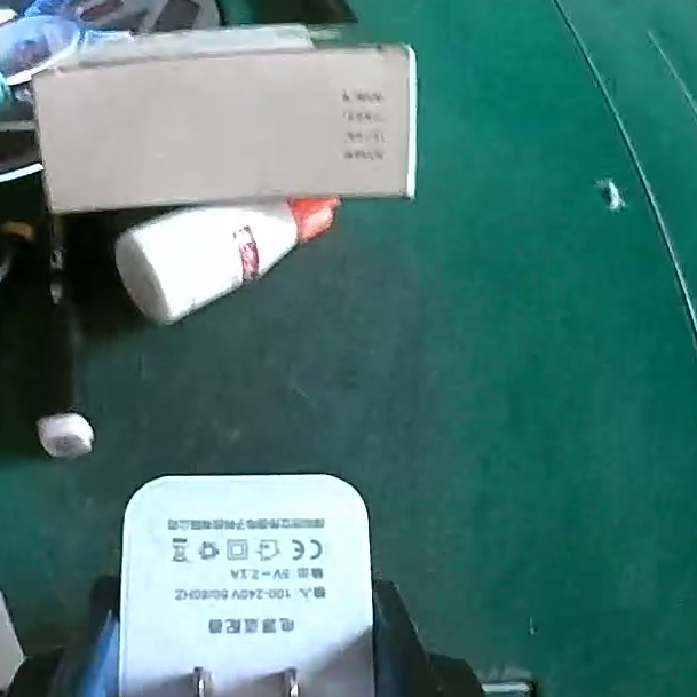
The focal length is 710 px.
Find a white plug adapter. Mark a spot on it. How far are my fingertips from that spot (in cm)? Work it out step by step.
Where the fingertips would meet: pixel (251, 608), depth ≈ 12.9 cm
White plug adapter: pixel (248, 612), depth ≈ 10.6 cm
Ahead = object depth − fingertip depth = 10.6 − 12.9 = -2.3 cm
Right of the fingertips ≈ -0.1 cm
Down from the fingertips ≈ -0.6 cm
Total distance = √(ahead² + right² + down²) = √((-2.3)² + (-0.1)² + (-0.6)²) = 2.4 cm
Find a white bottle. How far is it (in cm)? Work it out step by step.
Pixel: (220, 252)
Edge pixels: (213, 206), (247, 284)
Size in pixels = √((247 − 213)² + (284 − 206)²) = 85 px
True size ≈ 2.4 cm
Depth = focal length × true size ÷ size in pixels = 710 × 2.4 ÷ 85 = 20.0 cm
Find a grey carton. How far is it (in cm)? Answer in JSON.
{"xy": [231, 126], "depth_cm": 17.3}
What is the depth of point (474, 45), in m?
0.269
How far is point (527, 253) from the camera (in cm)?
20.9
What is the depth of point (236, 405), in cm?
19.1
